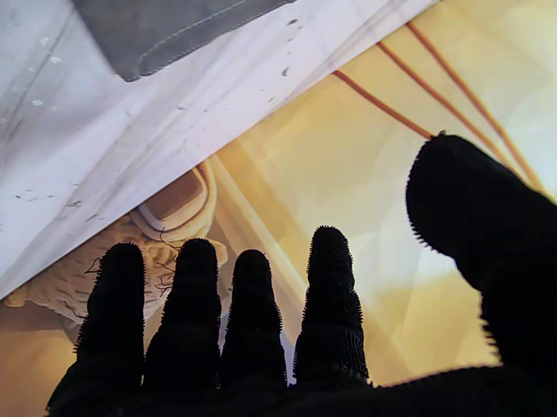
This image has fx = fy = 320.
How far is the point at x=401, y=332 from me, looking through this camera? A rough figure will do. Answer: Looks like 43 centimetres.
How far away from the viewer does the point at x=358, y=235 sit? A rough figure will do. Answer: 45 centimetres, roughly.
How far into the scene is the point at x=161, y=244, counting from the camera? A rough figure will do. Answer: It's about 44 centimetres away.
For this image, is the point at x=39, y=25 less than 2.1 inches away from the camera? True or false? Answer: false
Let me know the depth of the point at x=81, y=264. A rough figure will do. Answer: It's about 43 centimetres away.
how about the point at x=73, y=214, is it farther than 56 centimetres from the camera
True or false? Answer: false
